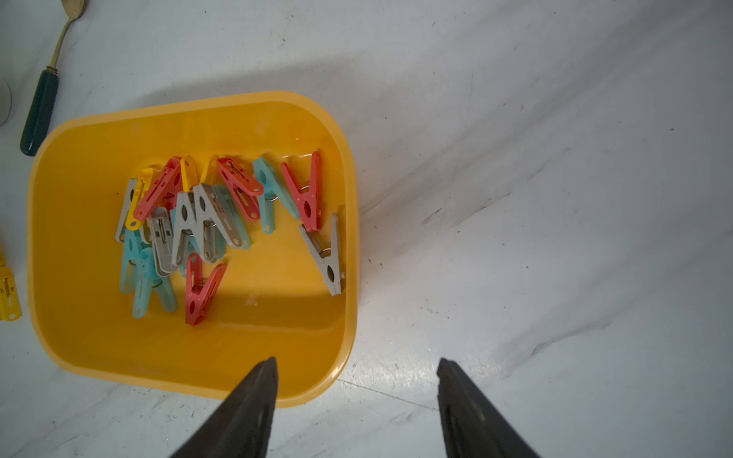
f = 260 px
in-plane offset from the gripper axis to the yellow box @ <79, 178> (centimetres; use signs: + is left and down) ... 22, -3
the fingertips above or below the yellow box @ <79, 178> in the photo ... below
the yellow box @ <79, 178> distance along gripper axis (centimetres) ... 13
